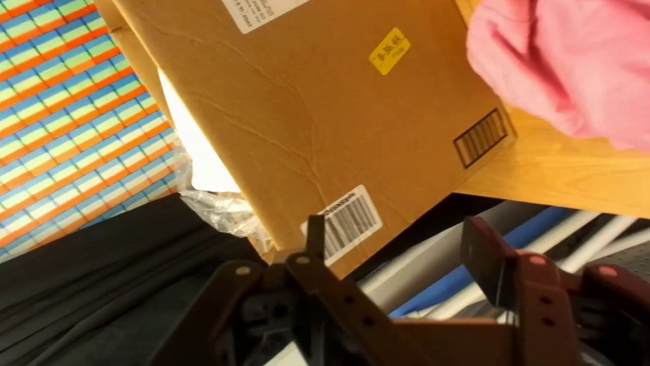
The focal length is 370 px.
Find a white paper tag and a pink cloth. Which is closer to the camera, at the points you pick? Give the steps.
White paper tag: at (353, 220), depth ≈ 35.7 cm
Pink cloth: at (558, 51), depth ≈ 30.6 cm
Compare the depths: 30.6 < 35.7
Closer: pink cloth
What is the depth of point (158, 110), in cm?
67.1
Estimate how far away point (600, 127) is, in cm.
29.1
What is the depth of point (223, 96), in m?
0.31
